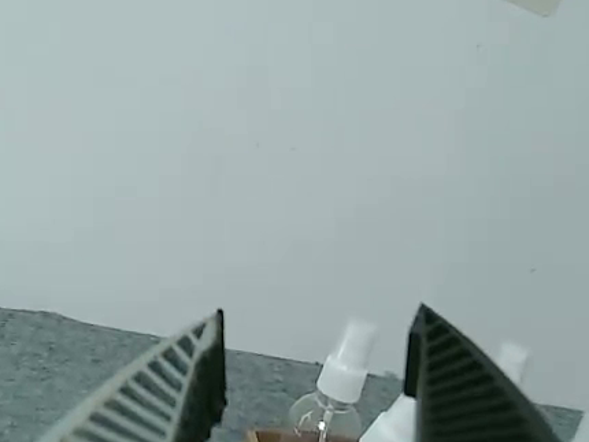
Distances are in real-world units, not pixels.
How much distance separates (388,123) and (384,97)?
0.023 m

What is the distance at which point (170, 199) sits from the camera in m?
0.533

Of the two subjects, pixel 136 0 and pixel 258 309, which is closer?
pixel 136 0

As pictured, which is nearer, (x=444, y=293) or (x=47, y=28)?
(x=47, y=28)

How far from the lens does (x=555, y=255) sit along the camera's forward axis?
23.93 inches

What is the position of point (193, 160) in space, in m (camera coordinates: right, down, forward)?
(-0.086, -0.051, 0.524)

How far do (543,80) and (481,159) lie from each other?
8.4cm

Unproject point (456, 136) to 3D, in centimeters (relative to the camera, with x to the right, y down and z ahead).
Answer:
(14.4, -7.5, 54.8)

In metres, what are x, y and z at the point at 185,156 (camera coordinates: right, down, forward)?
(-0.092, -0.054, 0.521)

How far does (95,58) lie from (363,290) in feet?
1.040

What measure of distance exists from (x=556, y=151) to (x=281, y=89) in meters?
0.259

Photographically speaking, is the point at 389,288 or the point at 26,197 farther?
the point at 389,288

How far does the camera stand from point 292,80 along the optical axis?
0.511 meters

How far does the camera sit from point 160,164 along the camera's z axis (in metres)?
0.520

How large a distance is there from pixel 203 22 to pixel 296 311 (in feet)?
0.908

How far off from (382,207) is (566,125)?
178 mm

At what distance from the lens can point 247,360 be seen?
567 mm

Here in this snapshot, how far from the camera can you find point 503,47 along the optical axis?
1.719ft

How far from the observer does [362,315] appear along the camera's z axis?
0.606m

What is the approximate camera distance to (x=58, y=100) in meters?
0.490

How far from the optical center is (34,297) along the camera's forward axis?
548mm
